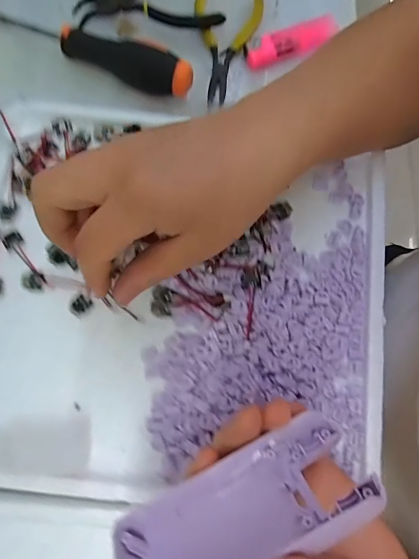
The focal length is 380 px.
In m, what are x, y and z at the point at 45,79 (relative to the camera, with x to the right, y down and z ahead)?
(-0.128, -0.156, 0.300)

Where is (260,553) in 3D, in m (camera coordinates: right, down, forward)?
(0.022, 0.117, 0.158)

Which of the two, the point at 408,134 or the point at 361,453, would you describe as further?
the point at 408,134

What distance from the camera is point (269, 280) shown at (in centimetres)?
24.9

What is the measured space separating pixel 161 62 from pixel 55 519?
1.019 feet

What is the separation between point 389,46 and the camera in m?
0.255

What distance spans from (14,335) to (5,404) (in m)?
0.042

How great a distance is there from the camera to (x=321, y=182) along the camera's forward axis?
272 millimetres

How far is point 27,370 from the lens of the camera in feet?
0.778

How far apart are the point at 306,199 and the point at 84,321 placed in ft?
0.568

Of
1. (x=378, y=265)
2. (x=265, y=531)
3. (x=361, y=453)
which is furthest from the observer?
(x=378, y=265)

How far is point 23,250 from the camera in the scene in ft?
0.837

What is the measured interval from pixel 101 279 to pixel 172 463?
0.119 m

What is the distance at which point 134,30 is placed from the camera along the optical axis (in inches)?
12.28

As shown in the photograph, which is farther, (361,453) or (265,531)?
(361,453)

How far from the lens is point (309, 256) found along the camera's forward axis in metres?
0.260

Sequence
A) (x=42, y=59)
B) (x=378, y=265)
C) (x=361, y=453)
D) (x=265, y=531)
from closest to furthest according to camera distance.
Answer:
1. (x=265, y=531)
2. (x=361, y=453)
3. (x=378, y=265)
4. (x=42, y=59)

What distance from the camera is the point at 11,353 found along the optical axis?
0.239 meters

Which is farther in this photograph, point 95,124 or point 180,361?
point 95,124

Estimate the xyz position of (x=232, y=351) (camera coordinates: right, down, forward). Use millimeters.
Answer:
(14, 45, 236)

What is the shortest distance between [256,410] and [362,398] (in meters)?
0.105

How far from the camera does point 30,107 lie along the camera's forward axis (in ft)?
0.900

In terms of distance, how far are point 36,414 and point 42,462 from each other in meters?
0.028
